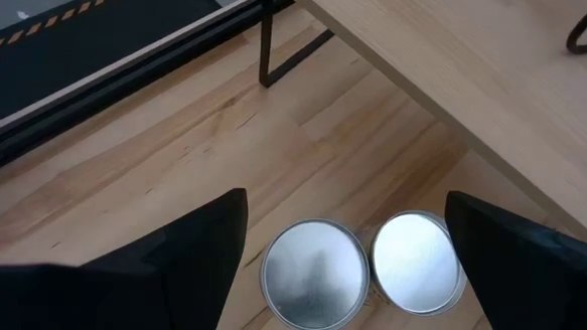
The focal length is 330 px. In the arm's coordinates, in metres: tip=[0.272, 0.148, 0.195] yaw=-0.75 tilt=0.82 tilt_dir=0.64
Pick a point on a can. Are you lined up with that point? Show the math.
Can: pixel (314, 273)
Spot straight below the gripper: (308, 257)
Offset right in the image ≈ 0.005 m
Offset up in the image ≈ -0.009 m
Image right, in the arm's axes = (cos(yaw), sin(yaw)) = (cos(-0.75), sin(-0.75)) = (0.732, -0.682)
Image up, in the arm's axes = (-sin(yaw), cos(yaw)) = (0.682, 0.732)
Move = offset right * image right + offset up * image up = 0.005 * (0.732, -0.682) + (-0.009) * (0.682, 0.732) = (-0.002, -0.010) m
Goal = tip + move = (0.272, 0.148) + (-0.002, -0.010) = (0.270, 0.138) m
Distance to move = sqrt((-0.002)^2 + (-0.010)^2) = 0.010 m
Lined up (within 0.02 m)? 0.010 < 0.02, so yes
